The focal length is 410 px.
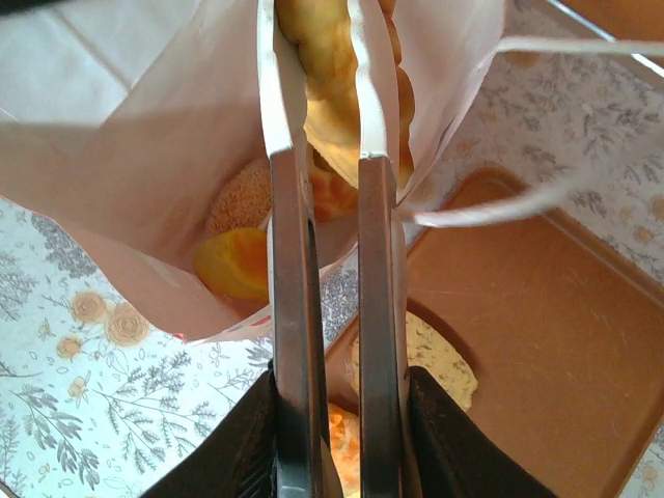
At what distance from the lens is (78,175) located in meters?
0.182

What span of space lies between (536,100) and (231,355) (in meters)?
0.409

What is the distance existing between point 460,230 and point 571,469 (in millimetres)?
232

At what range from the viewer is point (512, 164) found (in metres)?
0.414

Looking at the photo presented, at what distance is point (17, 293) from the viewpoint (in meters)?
0.371

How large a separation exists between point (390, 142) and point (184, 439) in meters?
0.345

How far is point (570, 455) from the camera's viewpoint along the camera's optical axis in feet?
1.159

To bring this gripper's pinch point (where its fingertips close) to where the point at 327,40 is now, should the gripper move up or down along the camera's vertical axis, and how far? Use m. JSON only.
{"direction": "up", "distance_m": 0.091}

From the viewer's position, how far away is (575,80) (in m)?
0.438

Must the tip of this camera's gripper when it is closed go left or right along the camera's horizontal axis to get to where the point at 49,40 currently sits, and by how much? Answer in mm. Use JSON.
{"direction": "left", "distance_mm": 107}

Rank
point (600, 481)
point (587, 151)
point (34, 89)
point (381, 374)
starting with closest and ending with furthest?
1. point (381, 374)
2. point (34, 89)
3. point (600, 481)
4. point (587, 151)

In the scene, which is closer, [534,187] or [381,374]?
[381,374]

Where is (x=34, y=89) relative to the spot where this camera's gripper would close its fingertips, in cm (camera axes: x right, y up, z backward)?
(-11.3, 9.3, -5.2)

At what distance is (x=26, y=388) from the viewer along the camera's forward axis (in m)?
0.354

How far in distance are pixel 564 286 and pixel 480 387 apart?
12.8cm

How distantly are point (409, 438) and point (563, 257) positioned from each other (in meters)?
0.393

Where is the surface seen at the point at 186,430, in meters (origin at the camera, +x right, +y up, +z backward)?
(-0.129, -0.155, -0.351)

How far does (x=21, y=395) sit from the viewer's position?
13.87 inches

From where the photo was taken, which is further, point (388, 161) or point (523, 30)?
point (523, 30)

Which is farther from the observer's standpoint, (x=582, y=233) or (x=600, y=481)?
(x=582, y=233)

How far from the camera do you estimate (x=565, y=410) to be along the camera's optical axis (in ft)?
1.184

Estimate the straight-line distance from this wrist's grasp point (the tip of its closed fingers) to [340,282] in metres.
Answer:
0.287

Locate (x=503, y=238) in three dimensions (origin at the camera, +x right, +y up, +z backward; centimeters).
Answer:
(16.6, 1.4, -39.3)

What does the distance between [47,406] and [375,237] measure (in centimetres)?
39.6

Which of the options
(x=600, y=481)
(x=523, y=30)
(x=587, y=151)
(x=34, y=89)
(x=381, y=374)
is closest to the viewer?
(x=381, y=374)

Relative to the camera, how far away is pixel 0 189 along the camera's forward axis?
141mm

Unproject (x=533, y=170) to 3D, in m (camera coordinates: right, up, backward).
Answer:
(0.206, 0.085, -0.414)
